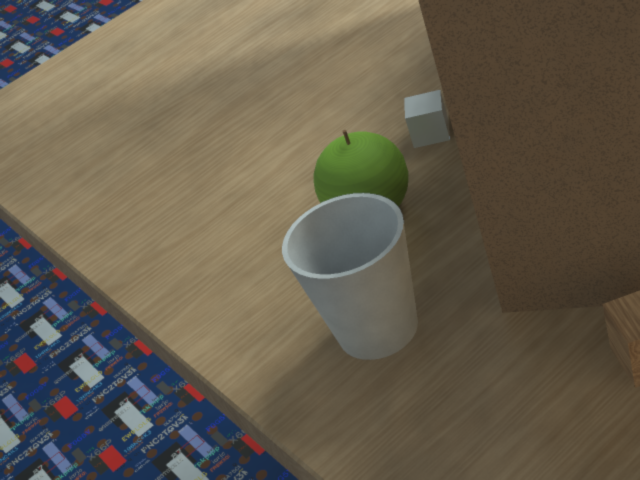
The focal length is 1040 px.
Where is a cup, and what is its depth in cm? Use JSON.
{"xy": [364, 293], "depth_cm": 54.8}
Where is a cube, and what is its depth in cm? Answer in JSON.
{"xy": [426, 119], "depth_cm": 71.8}
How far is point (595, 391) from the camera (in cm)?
52.7
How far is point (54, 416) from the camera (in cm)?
193.2
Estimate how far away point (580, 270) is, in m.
0.56
